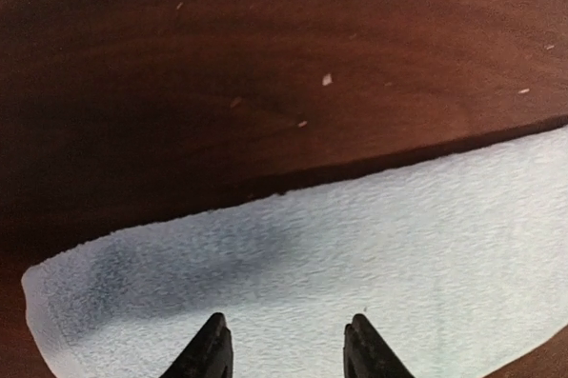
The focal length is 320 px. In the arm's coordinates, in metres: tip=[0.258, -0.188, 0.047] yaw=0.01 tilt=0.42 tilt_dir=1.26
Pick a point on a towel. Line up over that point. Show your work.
Towel: at (455, 249)
Where the gripper would land: (275, 286)
Error right in the image ≈ 0.089 m
Error up in the image ≈ 0.010 m
Image right, in the arm's axes = (cos(yaw), sin(yaw)) = (cos(0.01), sin(0.01)) = (1.000, 0.010)
Image up, in the arm's axes = (-sin(yaw), cos(yaw)) = (-0.010, 1.000)
Move = error right × image right + error up × image up = 0.089 × (1.000, 0.010) + 0.010 × (-0.010, 1.000) = (0.089, 0.011) m
Goal = tip + move = (0.258, -0.188) + (0.089, 0.011) = (0.347, -0.177) m
Length of the move = √(0.089² + 0.011²) = 0.090 m
Lined up already (within 0.02 m)? 0.090 ≥ 0.02, so no
